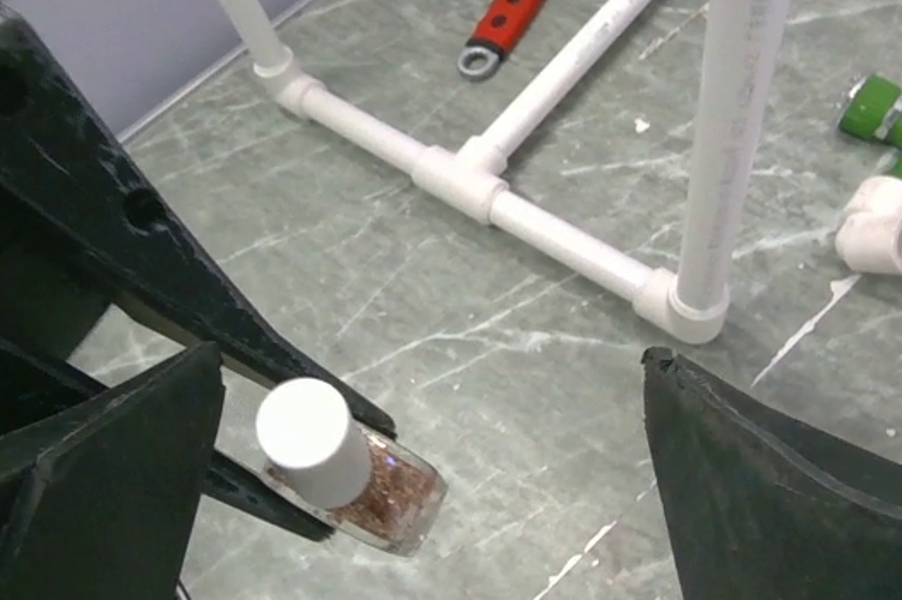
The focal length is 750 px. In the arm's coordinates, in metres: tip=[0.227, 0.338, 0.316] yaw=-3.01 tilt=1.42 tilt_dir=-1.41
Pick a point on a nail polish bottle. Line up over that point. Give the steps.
Nail polish bottle: pixel (343, 467)
Going straight down, the gripper lands at: (576, 586)
Offset right in the image ≈ -0.010 m
Offset up in the image ≈ -0.025 m, after correcting for the viewing angle (in raw pixels, the point is above the landing spot)
Image right, in the arm's axes = (cos(yaw), sin(yaw)) = (cos(-3.01), sin(-3.01)) = (-0.991, -0.131)
Image up, in the arm's axes = (-sin(yaw), cos(yaw)) = (0.131, -0.991)
Move = offset right × image right + offset up × image up = -0.010 × (-0.991, -0.131) + (-0.025) × (0.131, -0.991) = (0.007, 0.026) m
New position = tip + move = (0.227, 0.338) + (0.007, 0.026) = (0.234, 0.364) m
Distance to move = √(0.007² + 0.026²) = 0.027 m
Already lined up (within 0.02 m)? 0.027 ≥ 0.02, so no
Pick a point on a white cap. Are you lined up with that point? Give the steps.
White cap: pixel (307, 432)
Going straight down, the gripper lands at: (576, 586)
Offset right in the image ≈ -0.013 m
Offset up in the image ≈ -0.022 m, after correcting for the viewing angle (in raw pixels, the point is above the landing spot)
Image right, in the arm's axes = (cos(yaw), sin(yaw)) = (cos(-3.01), sin(-3.01)) = (-0.991, -0.131)
Image up, in the arm's axes = (-sin(yaw), cos(yaw)) = (0.131, -0.991)
Move = offset right × image right + offset up × image up = -0.013 × (-0.991, -0.131) + (-0.022) × (0.131, -0.991) = (0.010, 0.024) m
New position = tip + move = (0.227, 0.338) + (0.010, 0.024) = (0.237, 0.362) m
Distance to move = √(0.010² + 0.024²) = 0.026 m
Lined up (within 0.02 m)? 0.026 ≥ 0.02, so no
